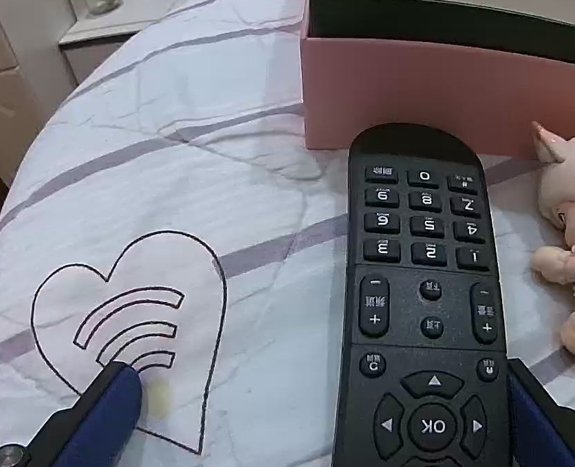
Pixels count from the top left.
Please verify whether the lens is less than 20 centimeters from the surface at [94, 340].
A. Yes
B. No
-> A
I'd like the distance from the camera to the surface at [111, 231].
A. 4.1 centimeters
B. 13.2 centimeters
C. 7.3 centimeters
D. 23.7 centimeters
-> B
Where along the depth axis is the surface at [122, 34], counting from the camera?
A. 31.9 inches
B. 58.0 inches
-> A
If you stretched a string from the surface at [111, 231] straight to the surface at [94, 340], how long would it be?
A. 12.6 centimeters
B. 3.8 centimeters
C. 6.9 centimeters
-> B
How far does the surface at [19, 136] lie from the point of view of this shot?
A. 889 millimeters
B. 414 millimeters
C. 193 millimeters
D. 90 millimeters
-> A
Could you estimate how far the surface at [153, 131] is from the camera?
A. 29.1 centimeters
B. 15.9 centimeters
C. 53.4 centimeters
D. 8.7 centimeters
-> B
